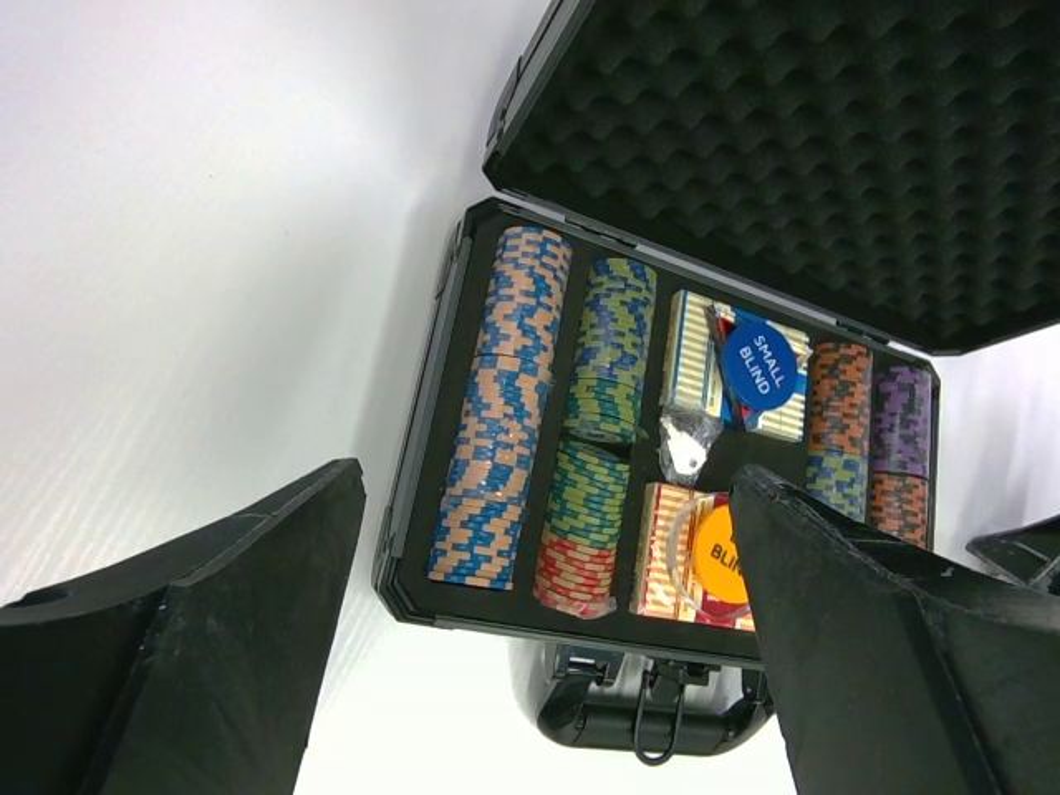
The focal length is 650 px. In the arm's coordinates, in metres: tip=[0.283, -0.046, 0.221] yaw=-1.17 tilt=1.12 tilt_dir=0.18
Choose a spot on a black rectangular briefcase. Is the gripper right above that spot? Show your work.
Black rectangular briefcase: pixel (418, 472)
Where the gripper would land: (406, 507)
Offset right in the picture ≈ 0.005 m
Offset up in the picture ≈ 0.015 m
Picture right, in the arm's axes = (cos(yaw), sin(yaw)) = (cos(-1.17), sin(-1.17)) = (0.390, -0.921)
Picture up, in the arm's axes = (-sin(yaw), cos(yaw)) = (0.921, 0.390)
Move = offset right · picture right + offset up · picture up = 0.005 · (0.390, -0.921) + 0.015 · (0.921, 0.390) = (0.016, 0.001) m
Target = tip + move = (0.283, -0.046) + (0.016, 0.001) = (0.299, -0.045) m
Distance to move = √(0.016² + 0.001²) = 0.016 m
Lined up (within 0.02 m)? 0.016 < 0.02, so yes
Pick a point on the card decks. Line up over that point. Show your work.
Card decks: pixel (694, 340)
Where the gripper would land: (406, 507)
Offset right in the picture ≈ 0.149 m
Offset up in the picture ≈ 0.090 m
Picture right, in the arm's axes = (cos(yaw), sin(yaw)) = (cos(-1.17), sin(-1.17)) = (0.390, -0.921)
Picture up, in the arm's axes = (-sin(yaw), cos(yaw)) = (0.921, 0.390)
Move = offset right · picture right + offset up · picture up = 0.149 · (0.390, -0.921) + 0.090 · (0.921, 0.390) = (0.141, -0.102) m
Target = tip + move = (0.283, -0.046) + (0.141, -0.102) = (0.424, -0.148) m
Distance to move = √(0.141² + (-0.102)²) = 0.174 m
Lined up to begin with (within 0.02 m)? 0.174 ≥ 0.02, so no
